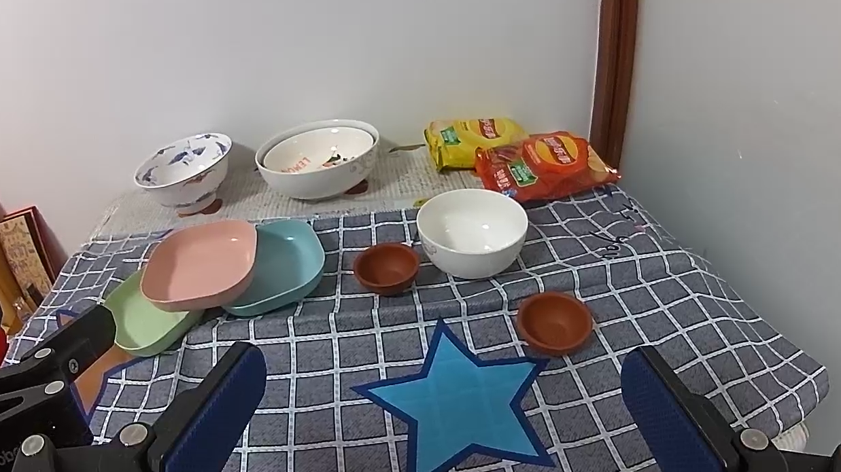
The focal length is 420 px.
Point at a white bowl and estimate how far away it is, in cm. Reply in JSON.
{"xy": [471, 234], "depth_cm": 50.3}
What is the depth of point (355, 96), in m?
0.699
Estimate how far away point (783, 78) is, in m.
0.371
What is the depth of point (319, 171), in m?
0.548
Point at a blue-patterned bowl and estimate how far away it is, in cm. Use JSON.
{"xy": [173, 164], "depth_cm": 63.6}
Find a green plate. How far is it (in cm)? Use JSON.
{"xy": [147, 329], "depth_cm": 39.3}
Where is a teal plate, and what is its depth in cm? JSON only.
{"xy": [290, 256], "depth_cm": 50.3}
